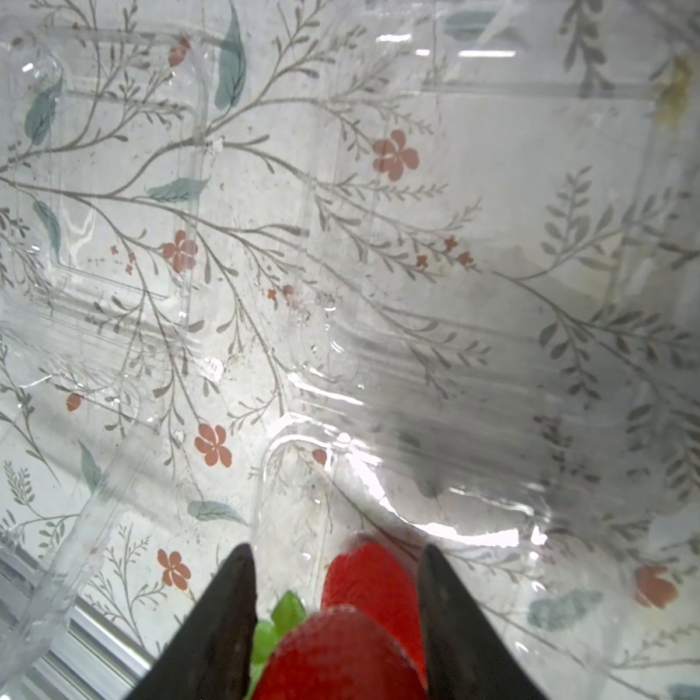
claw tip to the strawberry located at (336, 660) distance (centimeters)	2
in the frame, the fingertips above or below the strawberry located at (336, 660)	above
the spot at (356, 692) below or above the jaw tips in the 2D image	below
